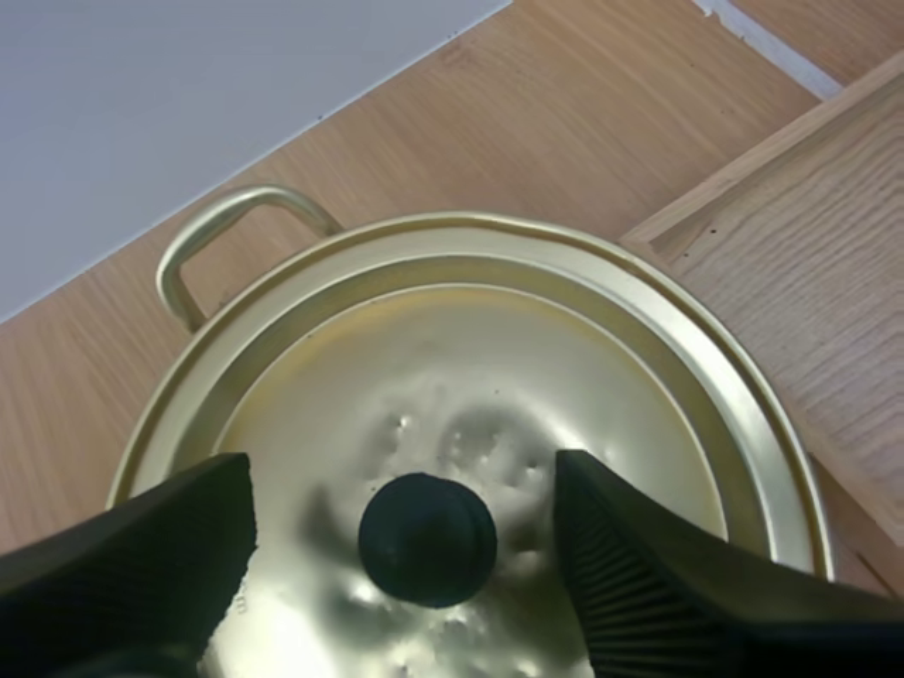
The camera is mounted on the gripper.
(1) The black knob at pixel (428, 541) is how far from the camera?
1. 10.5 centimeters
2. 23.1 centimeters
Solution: 1
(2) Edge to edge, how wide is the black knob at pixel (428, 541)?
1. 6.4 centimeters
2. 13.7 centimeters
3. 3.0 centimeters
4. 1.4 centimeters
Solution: 3
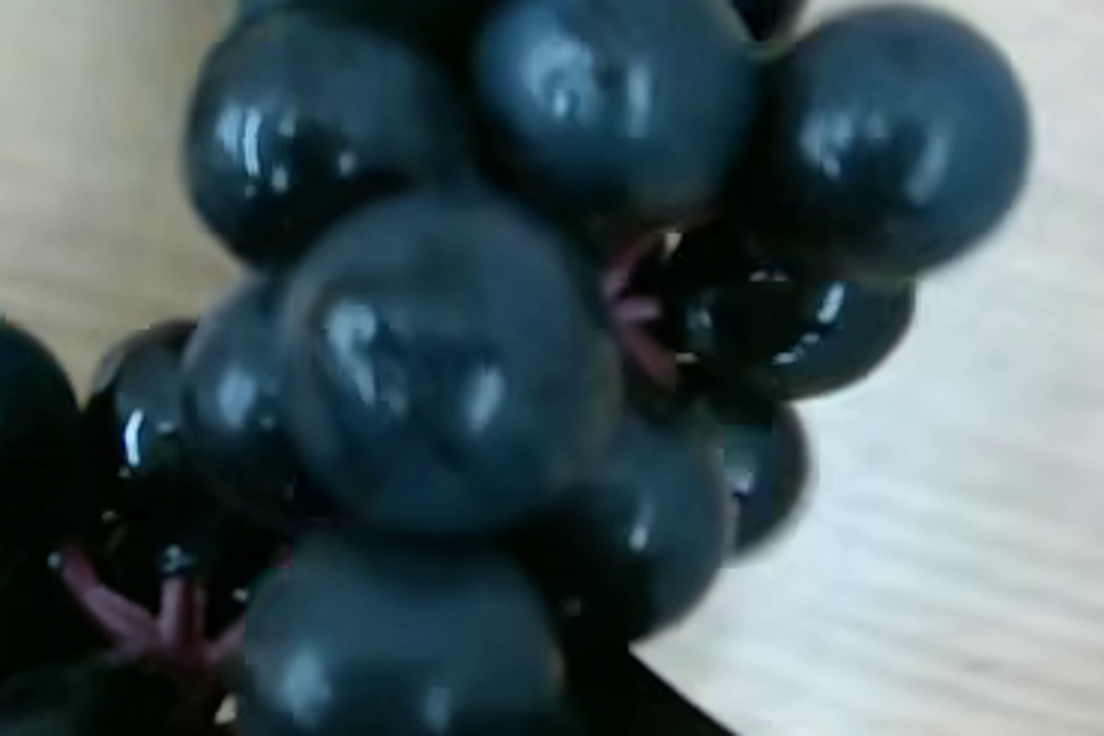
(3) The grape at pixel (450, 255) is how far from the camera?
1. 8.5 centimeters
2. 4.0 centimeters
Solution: 1
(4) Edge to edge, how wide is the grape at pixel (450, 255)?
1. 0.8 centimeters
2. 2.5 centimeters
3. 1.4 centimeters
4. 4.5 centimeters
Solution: 2
